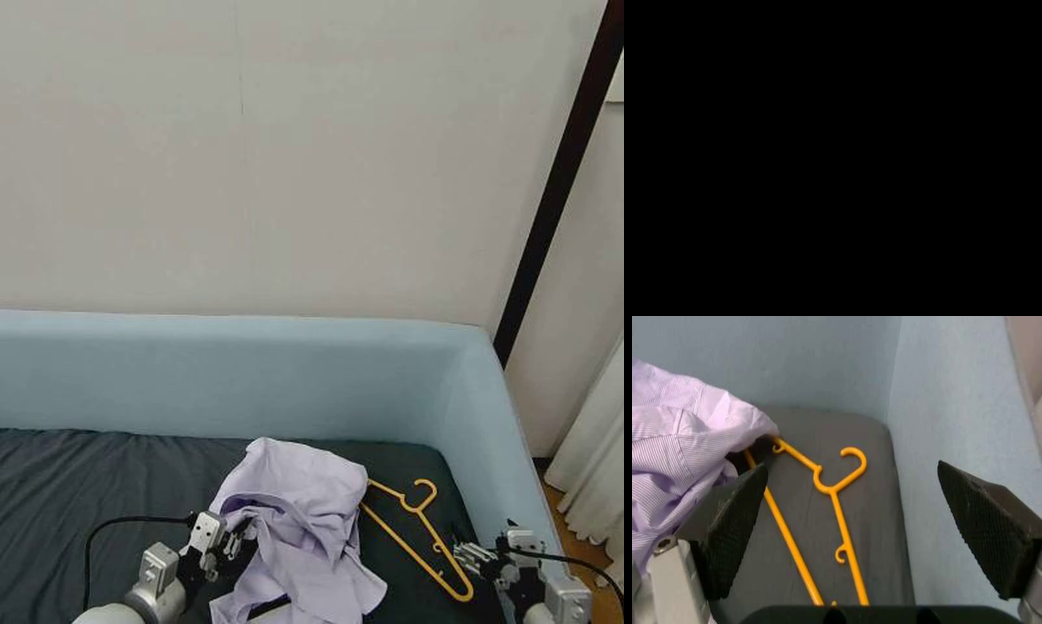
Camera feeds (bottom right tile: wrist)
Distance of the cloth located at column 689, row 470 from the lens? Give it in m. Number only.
0.288

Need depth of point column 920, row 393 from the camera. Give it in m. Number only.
0.331

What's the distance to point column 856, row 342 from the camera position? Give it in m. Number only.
0.498

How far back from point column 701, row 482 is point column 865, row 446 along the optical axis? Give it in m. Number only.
0.176

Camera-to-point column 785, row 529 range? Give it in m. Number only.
0.325

